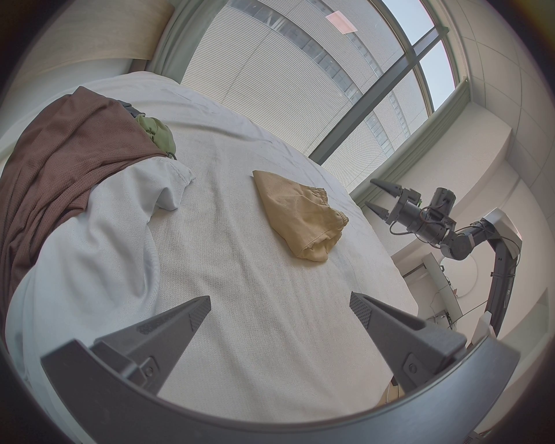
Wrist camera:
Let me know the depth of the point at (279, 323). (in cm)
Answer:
18.3
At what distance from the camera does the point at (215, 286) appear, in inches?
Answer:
6.6
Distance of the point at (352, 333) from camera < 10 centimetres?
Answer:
No
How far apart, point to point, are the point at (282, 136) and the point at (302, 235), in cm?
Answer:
120.2
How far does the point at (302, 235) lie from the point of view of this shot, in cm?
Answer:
28.7
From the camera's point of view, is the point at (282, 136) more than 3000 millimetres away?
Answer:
No
